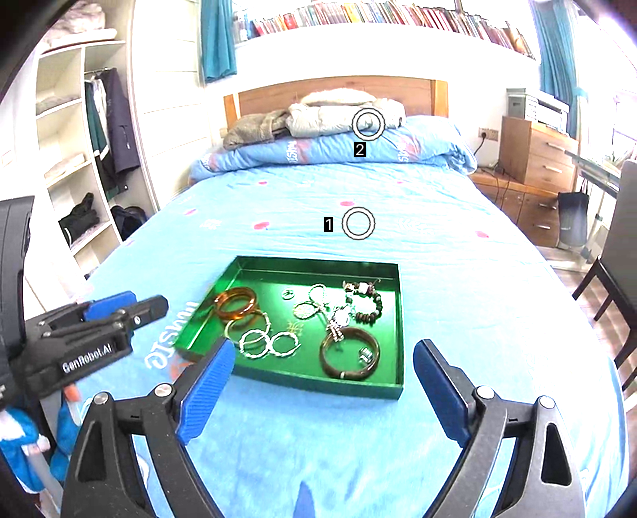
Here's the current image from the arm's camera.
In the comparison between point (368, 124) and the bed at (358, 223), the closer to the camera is the bed at (358, 223).
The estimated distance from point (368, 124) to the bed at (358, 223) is 74.9 centimetres.
